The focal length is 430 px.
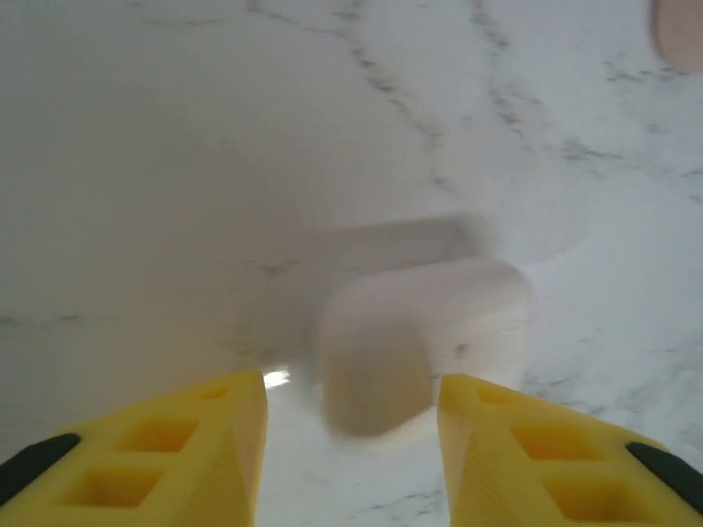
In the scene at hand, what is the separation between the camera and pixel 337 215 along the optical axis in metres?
0.097

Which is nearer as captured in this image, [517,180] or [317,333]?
[317,333]

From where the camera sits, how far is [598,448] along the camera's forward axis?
0.063 metres

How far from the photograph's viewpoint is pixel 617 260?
158 millimetres

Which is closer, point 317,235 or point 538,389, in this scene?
point 317,235

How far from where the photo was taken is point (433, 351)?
0.322ft

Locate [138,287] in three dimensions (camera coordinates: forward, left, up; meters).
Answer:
(0.081, 0.039, -0.004)

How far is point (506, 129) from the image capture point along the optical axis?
11.6cm

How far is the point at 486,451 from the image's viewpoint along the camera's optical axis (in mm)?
64

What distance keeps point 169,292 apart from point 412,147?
6.3 cm

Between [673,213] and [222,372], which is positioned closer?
[222,372]

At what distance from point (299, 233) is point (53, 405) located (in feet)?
0.186

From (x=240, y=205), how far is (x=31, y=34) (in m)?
0.041

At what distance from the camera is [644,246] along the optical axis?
0.541 feet

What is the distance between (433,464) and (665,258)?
12.9cm

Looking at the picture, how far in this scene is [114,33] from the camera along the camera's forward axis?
0.070 m

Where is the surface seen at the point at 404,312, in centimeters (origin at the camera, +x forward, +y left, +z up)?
(9.6, -1.3, -1.1)

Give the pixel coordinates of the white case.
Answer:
(426,338)
